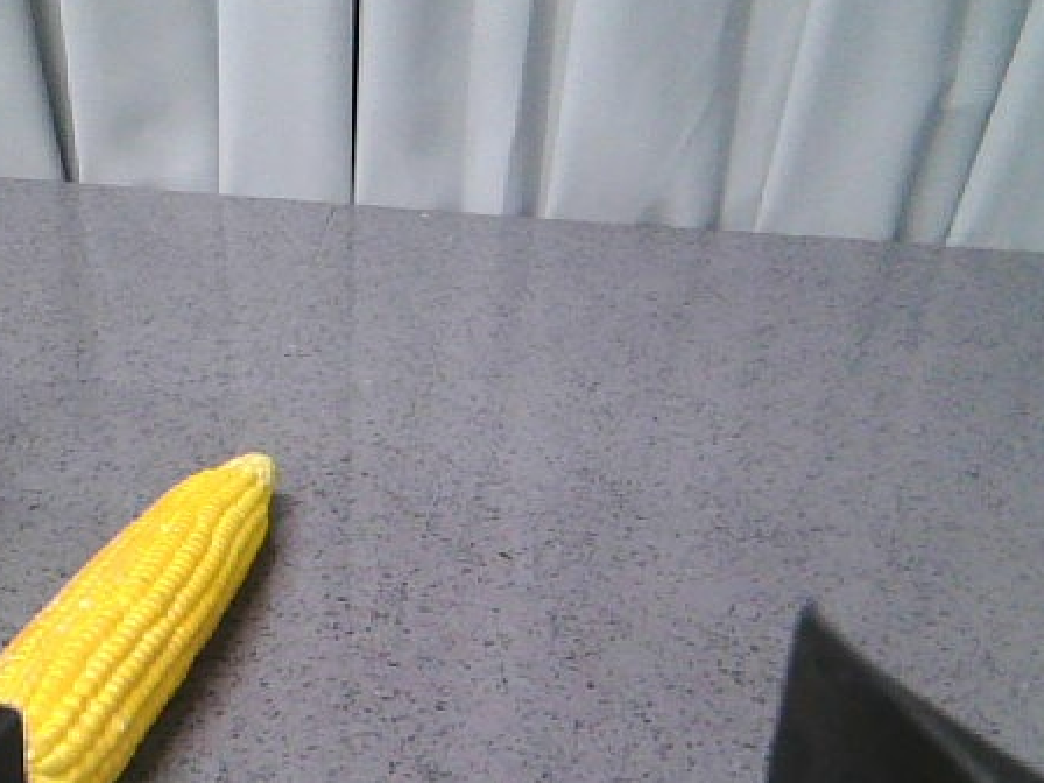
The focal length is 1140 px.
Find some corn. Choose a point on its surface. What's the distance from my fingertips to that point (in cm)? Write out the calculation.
Where the fingertips would meet: pixel (399, 742), depth ≈ 11.7 cm
Corn: pixel (89, 674), depth ≈ 34.6 cm
Ahead = object depth - fingertip depth = 34.6 - 11.7 = 22.9 cm
Right of the fingertips ≈ -8.7 cm
Down from the fingertips ≈ 4.2 cm
Distance = √(ahead² + right² + down²) = √(22.9² + (-8.7)² + 4.2²) = 24.9 cm
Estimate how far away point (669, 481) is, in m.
0.517
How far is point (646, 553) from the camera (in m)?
0.473
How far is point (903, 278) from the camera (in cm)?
70.5
